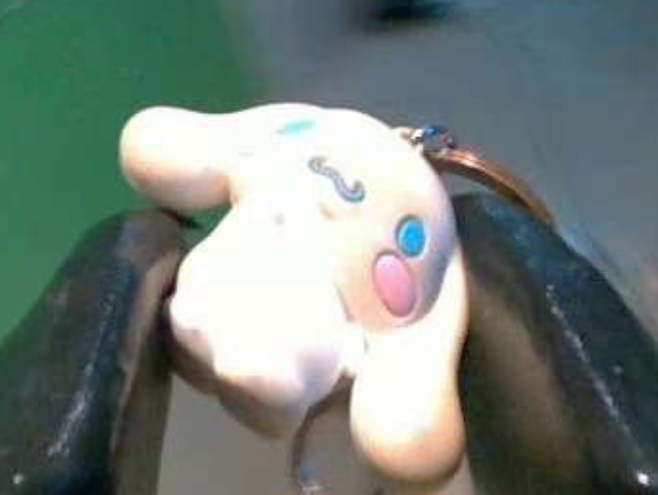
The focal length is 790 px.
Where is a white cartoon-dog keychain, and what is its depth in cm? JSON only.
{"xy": [326, 286], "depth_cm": 8.2}
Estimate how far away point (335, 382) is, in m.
0.08
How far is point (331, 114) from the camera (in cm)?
9.7
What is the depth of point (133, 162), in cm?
10.8
